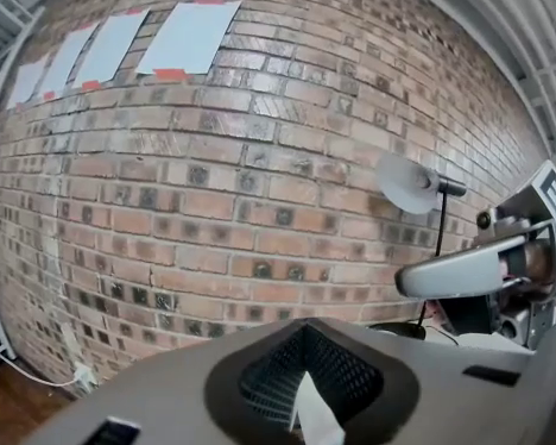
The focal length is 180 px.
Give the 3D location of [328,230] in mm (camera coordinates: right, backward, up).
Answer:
(119, -410, -18)

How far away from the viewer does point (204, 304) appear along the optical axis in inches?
15.65

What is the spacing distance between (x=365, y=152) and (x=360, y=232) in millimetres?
203

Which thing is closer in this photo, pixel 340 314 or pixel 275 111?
pixel 275 111

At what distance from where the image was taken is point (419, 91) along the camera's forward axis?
0.399 meters

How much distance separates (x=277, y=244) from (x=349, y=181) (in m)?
0.229

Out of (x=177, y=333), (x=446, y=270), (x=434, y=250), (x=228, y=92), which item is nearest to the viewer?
(x=446, y=270)

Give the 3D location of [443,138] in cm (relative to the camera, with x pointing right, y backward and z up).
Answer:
(53.9, -41.9, 29.1)

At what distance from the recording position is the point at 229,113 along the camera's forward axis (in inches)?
14.57

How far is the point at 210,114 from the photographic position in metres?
0.367

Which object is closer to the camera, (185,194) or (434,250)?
(185,194)

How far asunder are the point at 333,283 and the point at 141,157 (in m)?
0.550

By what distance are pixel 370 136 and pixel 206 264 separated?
0.507 metres

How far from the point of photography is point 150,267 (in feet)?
1.248

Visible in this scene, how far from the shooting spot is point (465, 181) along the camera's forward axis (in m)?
0.441

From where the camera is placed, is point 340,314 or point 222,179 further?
point 340,314

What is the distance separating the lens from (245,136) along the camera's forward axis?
1.236ft

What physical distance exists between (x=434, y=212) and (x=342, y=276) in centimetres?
36.2

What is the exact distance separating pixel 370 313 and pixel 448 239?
1.241 ft

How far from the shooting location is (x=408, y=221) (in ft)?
1.406

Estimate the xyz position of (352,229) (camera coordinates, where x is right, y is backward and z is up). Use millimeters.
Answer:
(182, -415, -15)

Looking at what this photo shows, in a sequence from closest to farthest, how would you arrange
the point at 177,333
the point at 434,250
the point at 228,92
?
1. the point at 228,92
2. the point at 177,333
3. the point at 434,250

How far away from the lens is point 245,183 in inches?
15.19
